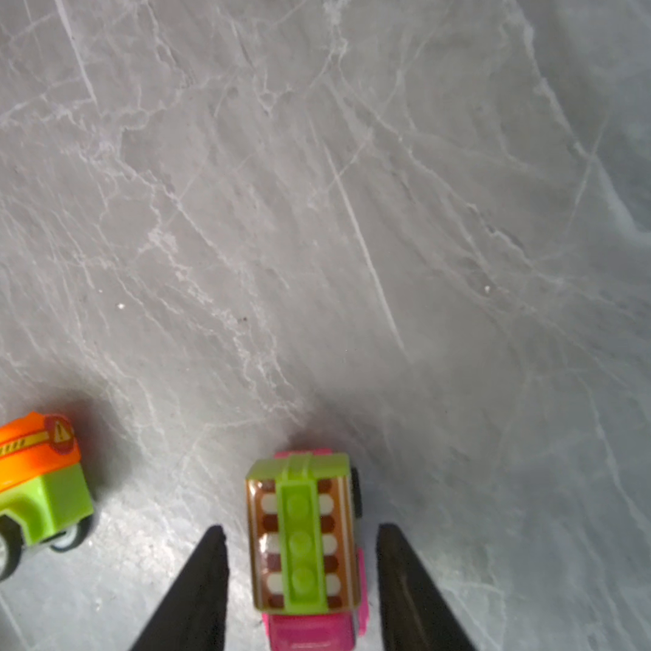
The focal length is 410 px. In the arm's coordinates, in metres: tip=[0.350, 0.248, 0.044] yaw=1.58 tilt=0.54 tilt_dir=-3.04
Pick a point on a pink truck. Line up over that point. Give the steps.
Pink truck: pixel (304, 554)
Spot straight below the gripper: (305, 549)
Error right in the image ≈ 0.000 m
Error up in the image ≈ -0.001 m
Image right, in the arm's axes = (cos(yaw), sin(yaw)) = (cos(1.58), sin(1.58)) = (-0.009, 1.000)
Image up, in the arm's axes = (-sin(yaw), cos(yaw)) = (-1.000, -0.009)
Move = error right * image right + error up * image up = 0.000 * (-0.009, 1.000) + (-0.001) * (-1.000, -0.009) = (0.001, 0.000) m
Goal = tip + move = (0.350, 0.248) + (0.001, 0.000) = (0.351, 0.248) m
Distance to move = sqrt(0.001^2 + 0.000^2) = 0.001 m
Already lined up (within 0.02 m)? 0.001 < 0.02, so yes
